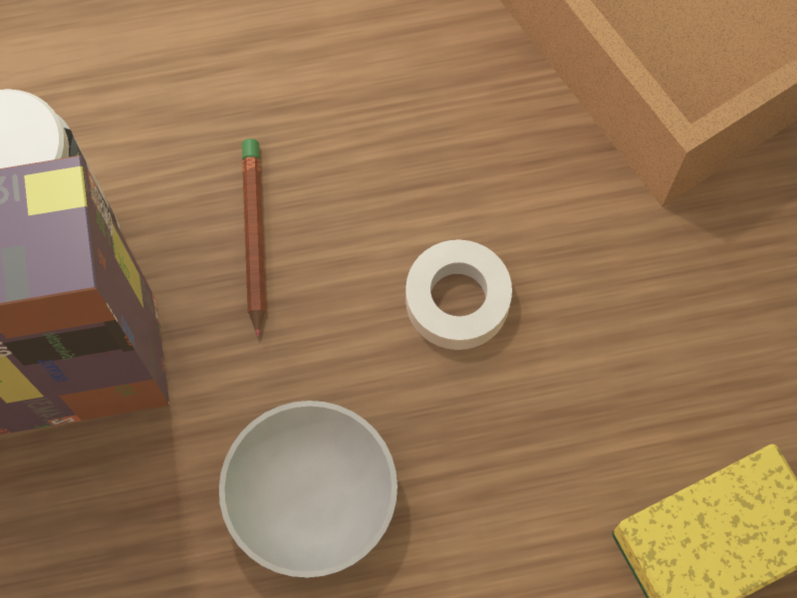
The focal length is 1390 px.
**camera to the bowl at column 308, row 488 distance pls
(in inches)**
29.7 inches

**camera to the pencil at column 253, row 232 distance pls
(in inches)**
31.4 inches

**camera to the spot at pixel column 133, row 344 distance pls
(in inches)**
26.5 inches

